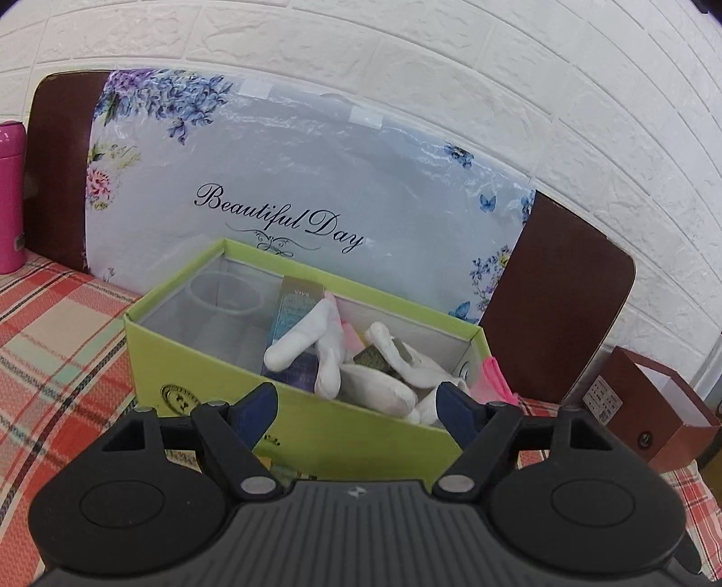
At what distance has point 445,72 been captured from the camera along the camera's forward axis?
10.35 inches

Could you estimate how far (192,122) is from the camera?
259 mm

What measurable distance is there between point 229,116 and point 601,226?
1.443 ft

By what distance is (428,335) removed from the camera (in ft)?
1.105

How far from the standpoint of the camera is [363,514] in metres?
0.052

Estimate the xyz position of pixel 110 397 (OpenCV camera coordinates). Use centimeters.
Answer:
(-19.8, 7.4, 20.9)

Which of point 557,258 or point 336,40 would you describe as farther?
point 557,258

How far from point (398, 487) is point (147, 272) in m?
0.380

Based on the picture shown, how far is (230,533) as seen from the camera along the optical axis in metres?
0.044

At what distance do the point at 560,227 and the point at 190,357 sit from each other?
0.368m

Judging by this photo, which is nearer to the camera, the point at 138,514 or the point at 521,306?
the point at 138,514

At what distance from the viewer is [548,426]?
0.271 ft

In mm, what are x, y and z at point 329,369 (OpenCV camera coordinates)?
(-15, 36, 188)

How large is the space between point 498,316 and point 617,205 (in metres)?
0.223

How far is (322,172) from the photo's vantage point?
28.9 cm

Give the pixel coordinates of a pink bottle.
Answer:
[11,193]

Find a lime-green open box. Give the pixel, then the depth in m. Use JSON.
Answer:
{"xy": [315, 420], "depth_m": 0.191}

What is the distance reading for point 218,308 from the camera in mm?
325

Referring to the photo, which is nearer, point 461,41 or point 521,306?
point 461,41
